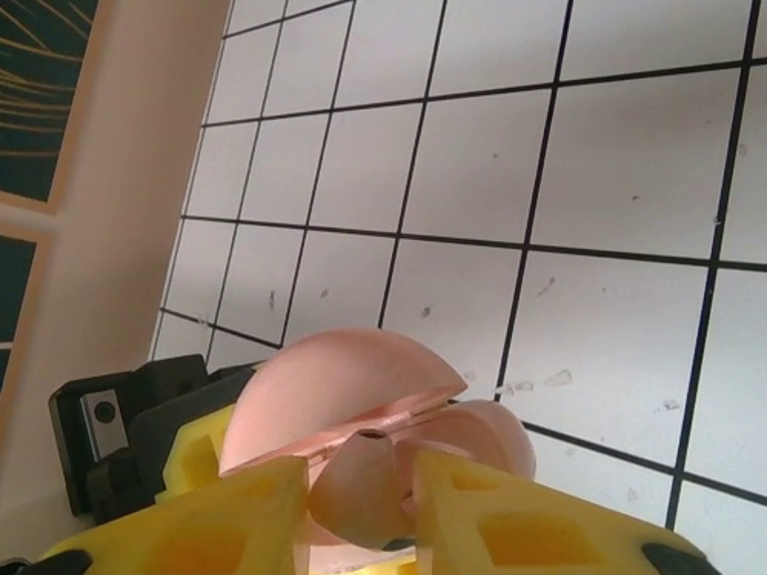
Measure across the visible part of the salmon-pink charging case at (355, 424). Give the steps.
Real size ~ 3.6 cm
Endpoints: (305, 338), (412, 519)
Size in the image = sqrt((412 - 305)**2 + (519 - 338)**2) = 210 px
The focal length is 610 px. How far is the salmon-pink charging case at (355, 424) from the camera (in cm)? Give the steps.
Depth = focal length * real size / size in the image = 610 * 3.6 / 210 = 10.5 cm
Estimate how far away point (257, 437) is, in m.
0.103
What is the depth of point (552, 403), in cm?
32.9
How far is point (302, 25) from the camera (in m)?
0.561
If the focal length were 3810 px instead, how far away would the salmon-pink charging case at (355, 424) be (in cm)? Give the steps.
Depth = focal length * real size / size in the image = 3810 * 3.6 / 210 = 65.3 cm
